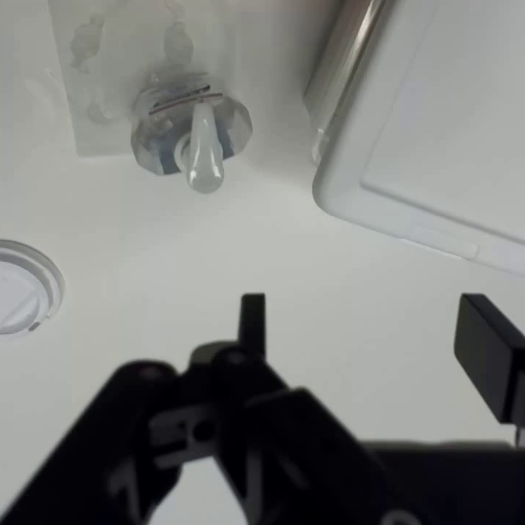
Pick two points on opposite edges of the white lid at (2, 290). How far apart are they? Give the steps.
Actual size ≈ 8.3 cm
Edges: (2, 240), (2, 335)
Size in the image = 335 − 240 = 95 px
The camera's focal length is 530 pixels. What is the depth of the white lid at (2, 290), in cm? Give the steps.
Depth = focal length × actual size / size in the image = 530 × 8.3 / 95 = 46.3 cm
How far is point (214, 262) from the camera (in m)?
0.48
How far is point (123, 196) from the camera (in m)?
0.43
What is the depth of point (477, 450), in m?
0.10
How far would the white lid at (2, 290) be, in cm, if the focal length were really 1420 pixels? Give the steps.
Depth = focal length × actual size / size in the image = 1420 × 8.3 / 95 = 124.1 cm
